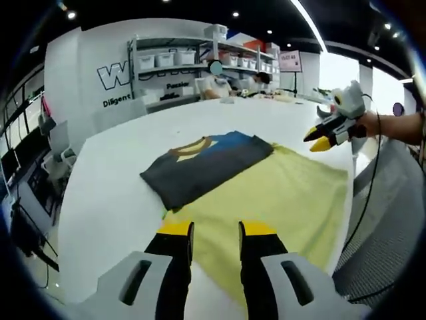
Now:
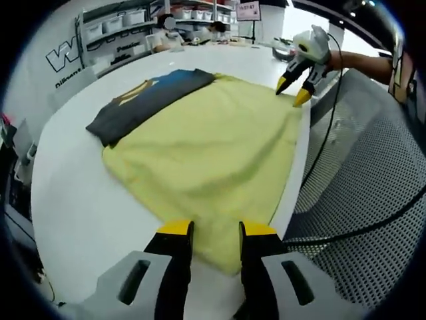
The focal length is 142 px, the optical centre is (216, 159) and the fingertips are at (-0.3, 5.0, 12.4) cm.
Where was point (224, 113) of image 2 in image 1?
[282, 192]
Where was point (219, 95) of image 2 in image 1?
[277, 171]
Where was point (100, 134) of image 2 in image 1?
[160, 191]
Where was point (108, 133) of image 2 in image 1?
[170, 194]
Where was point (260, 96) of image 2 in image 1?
[313, 173]
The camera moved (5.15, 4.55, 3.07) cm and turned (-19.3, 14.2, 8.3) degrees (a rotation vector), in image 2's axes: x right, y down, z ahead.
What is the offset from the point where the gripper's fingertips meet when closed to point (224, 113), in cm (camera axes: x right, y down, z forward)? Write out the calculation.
In image 1: (282, 192)
Lens distortion: too large to triangulate
Depth ≈ 22.9 cm
Right of the camera ≈ 1.4 cm
Down from the camera ≈ -7.7 cm
Offset = (right, down, depth) - fingertips = (1.4, -7.7, 22.9) - (-0.3, 5.0, 12.4) = (1.7, -12.7, 10.5) cm
Would the fingertips close on that exact spot? no
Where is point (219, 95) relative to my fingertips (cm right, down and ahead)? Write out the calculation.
In image 1: (277, 171)
Lens distortion: too large to triangulate
Depth ≈ 27.4 cm
Right of the camera ≈ 0.7 cm
Down from the camera ≈ -13.5 cm
Offset = (right, down, depth) - fingertips = (0.7, -13.5, 27.4) - (-0.3, 5.0, 12.4) = (1.0, -18.5, 15.0) cm
Would the fingertips close on that exact spot? no
